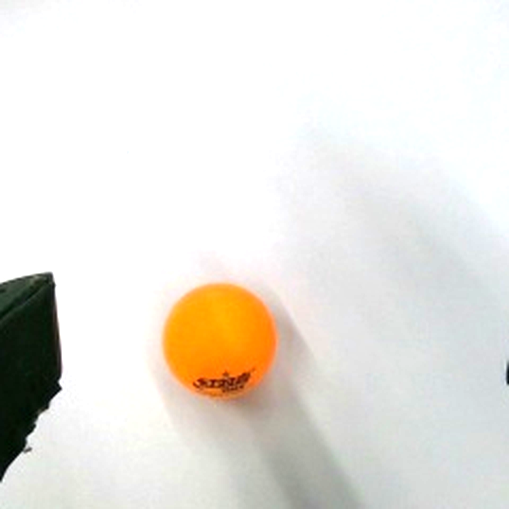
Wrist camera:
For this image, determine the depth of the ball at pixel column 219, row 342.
Around 0.148 m.

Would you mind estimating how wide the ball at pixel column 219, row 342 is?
Around 0.039 m.

